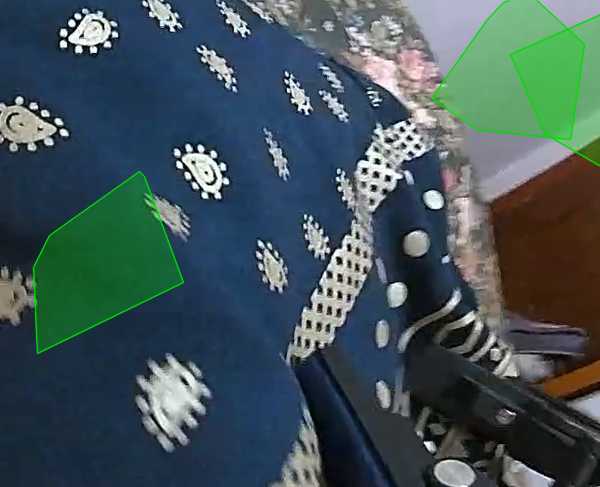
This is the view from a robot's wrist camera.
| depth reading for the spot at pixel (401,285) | 18 centimeters. |
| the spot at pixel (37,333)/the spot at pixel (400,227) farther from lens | The spot at pixel (400,227). |
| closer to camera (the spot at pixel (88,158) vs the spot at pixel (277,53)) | The spot at pixel (88,158). |
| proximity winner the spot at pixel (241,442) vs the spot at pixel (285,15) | The spot at pixel (241,442). |
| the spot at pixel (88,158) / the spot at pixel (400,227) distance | 12 centimeters. |
